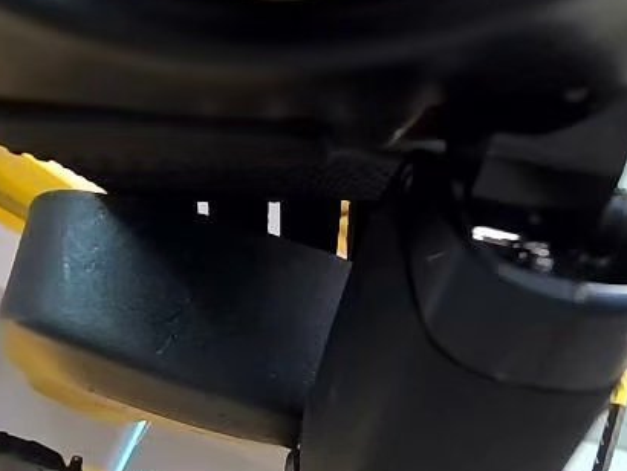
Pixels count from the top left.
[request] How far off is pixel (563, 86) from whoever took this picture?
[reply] Approximately 6.1 cm.
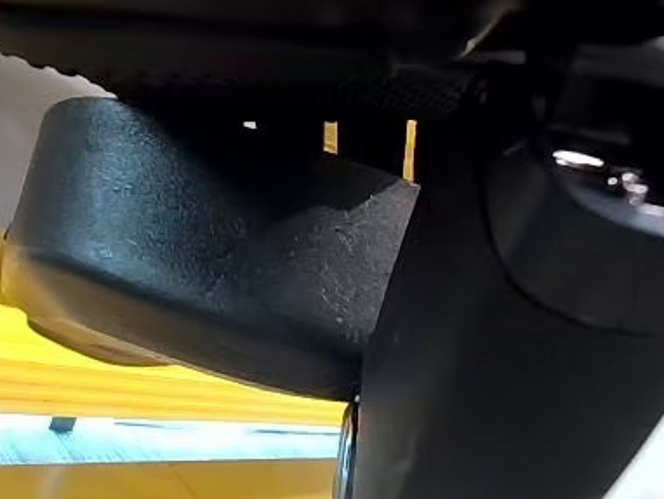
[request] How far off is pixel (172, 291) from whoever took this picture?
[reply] Approximately 9.1 cm.
